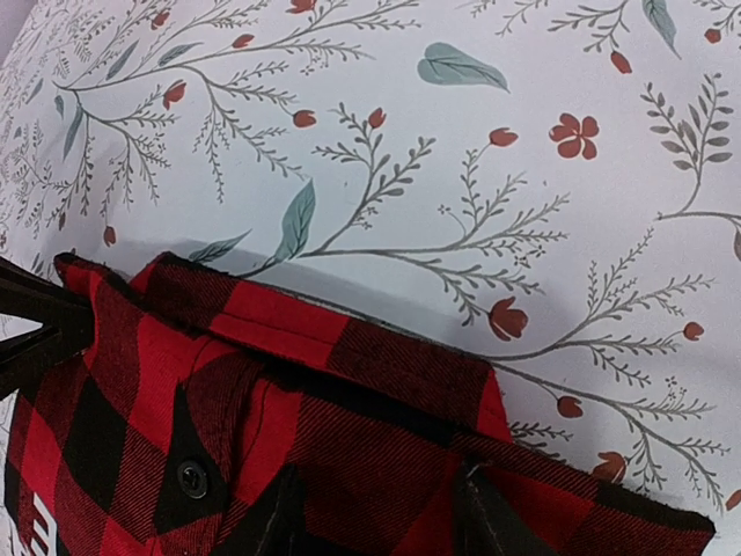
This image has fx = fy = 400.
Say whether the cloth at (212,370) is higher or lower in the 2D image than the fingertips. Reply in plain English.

In the 2D image, the cloth at (212,370) appears higher than the fingertips.

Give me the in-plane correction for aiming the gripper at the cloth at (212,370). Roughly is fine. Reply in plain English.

Correction is 45 mm to the left and 21 mm up.

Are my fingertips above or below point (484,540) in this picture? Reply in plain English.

The fingertips appear above point (484,540) in the picture.

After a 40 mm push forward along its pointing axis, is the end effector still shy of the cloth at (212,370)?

no

